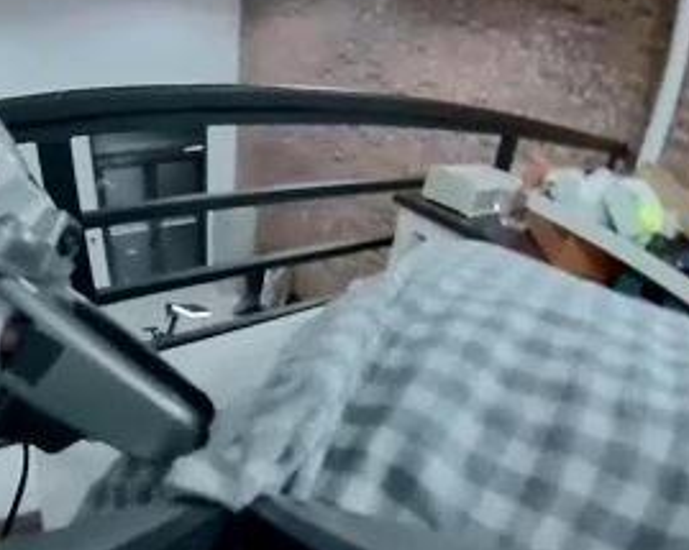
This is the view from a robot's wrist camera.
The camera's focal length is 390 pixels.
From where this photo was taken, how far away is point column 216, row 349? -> It's 0.39 meters away.
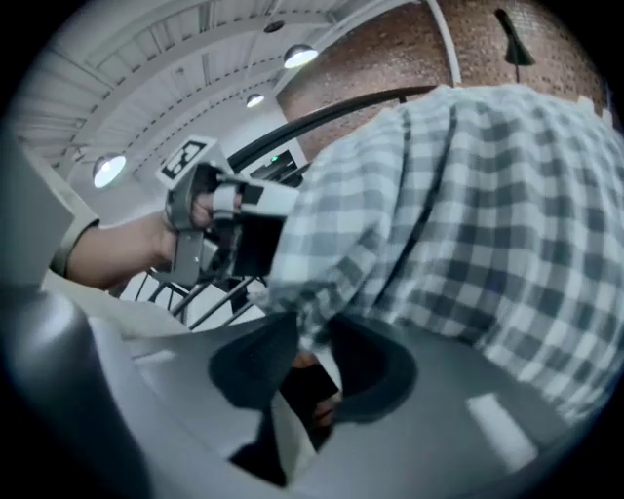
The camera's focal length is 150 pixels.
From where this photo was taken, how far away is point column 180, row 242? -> It's 0.11 meters away.
